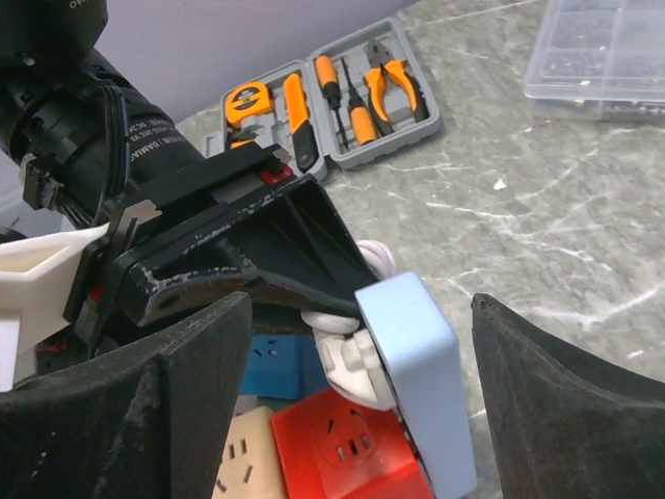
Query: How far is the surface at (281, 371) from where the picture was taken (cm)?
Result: 28.6
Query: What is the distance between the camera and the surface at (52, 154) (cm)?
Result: 17.9
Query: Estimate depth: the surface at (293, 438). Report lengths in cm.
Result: 22.0
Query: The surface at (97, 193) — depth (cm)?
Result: 17.7
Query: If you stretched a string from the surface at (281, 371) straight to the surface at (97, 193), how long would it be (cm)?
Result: 15.7
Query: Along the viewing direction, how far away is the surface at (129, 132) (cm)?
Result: 18.1
